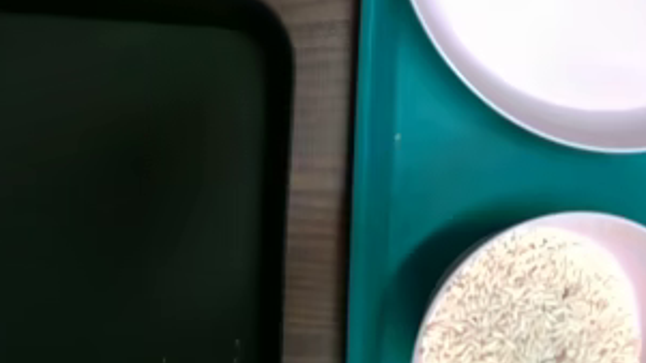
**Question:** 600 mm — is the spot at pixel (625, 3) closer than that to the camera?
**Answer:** yes

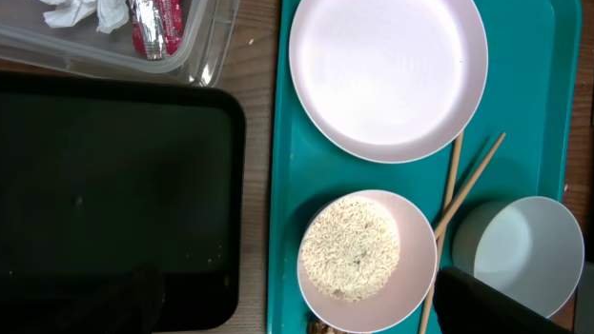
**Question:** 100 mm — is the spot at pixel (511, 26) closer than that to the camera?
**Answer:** no

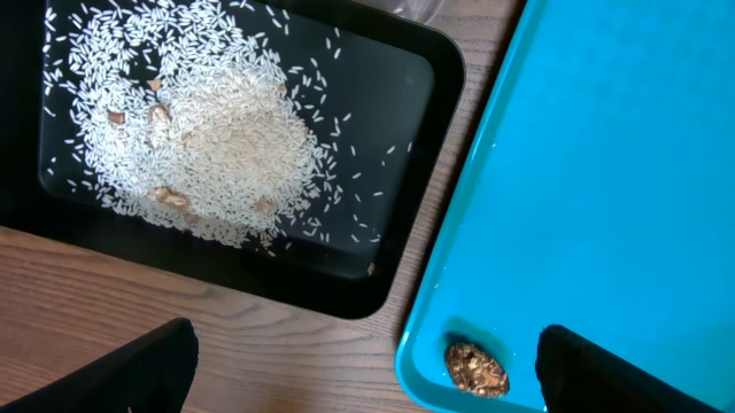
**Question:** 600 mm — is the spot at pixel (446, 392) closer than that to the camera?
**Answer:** yes

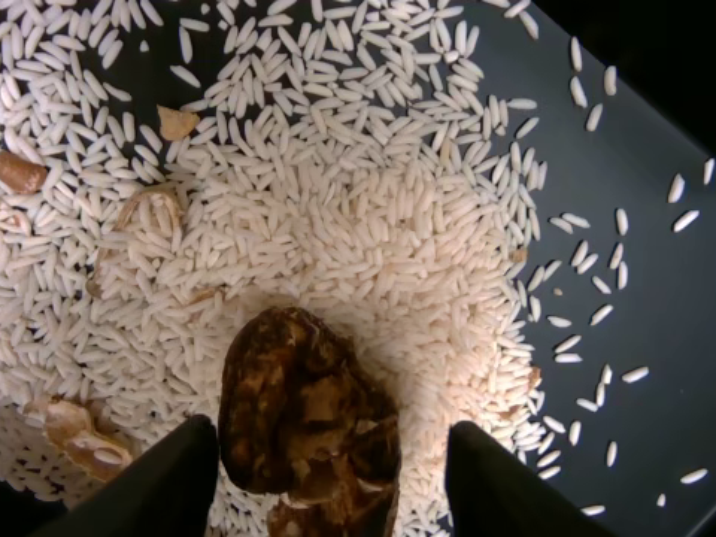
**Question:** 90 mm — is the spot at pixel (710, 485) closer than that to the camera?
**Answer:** no

